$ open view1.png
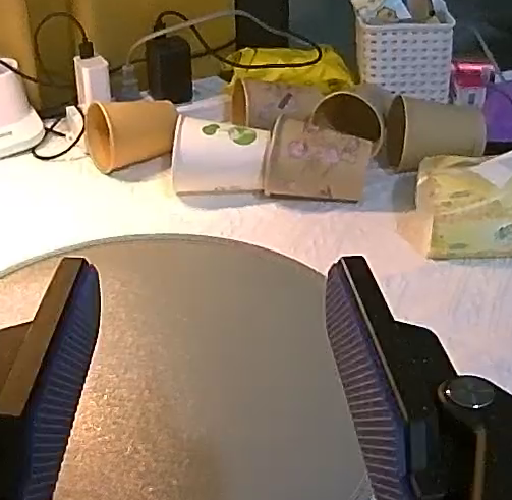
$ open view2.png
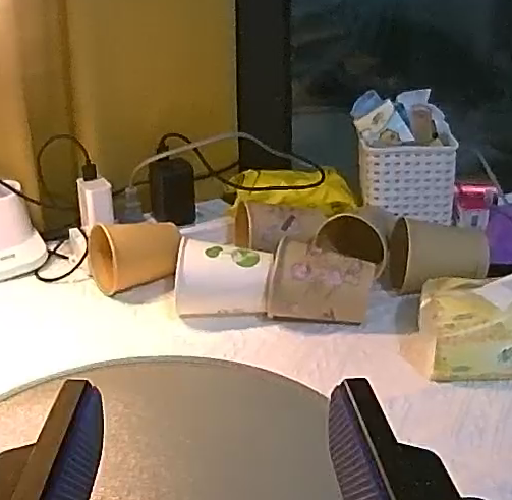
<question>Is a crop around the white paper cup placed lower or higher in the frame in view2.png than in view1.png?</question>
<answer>lower</answer>
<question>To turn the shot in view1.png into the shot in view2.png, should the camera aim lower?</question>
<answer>no</answer>
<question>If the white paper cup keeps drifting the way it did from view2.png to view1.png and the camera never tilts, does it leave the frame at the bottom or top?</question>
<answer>top</answer>
